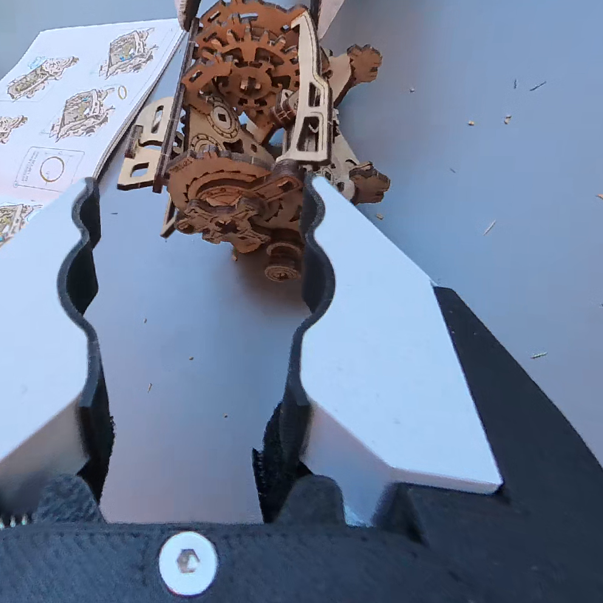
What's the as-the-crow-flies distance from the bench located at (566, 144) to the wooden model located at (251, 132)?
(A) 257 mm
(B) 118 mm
B
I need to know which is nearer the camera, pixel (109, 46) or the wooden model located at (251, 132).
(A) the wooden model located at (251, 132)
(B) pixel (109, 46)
A
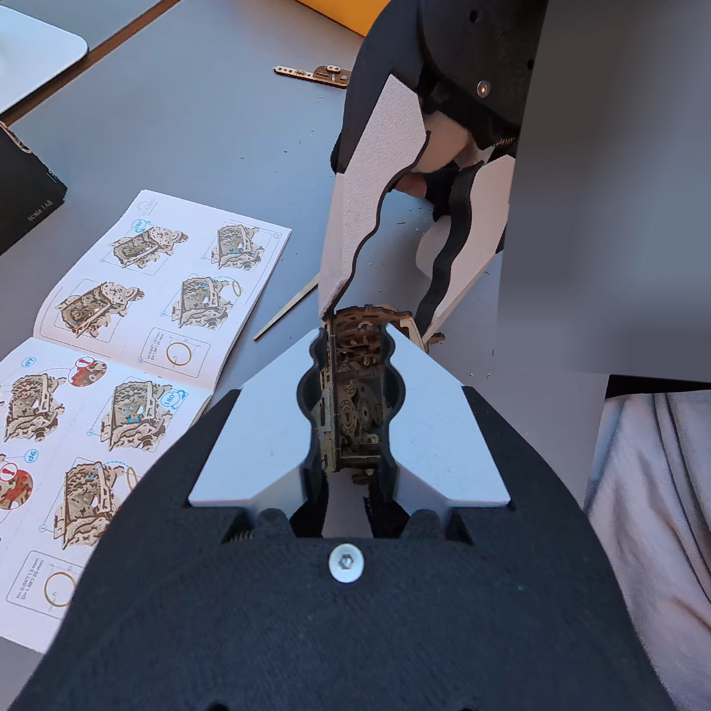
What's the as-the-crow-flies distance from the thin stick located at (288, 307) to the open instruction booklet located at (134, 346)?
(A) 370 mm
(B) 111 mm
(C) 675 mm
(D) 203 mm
B
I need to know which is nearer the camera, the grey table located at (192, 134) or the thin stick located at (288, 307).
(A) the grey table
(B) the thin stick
B
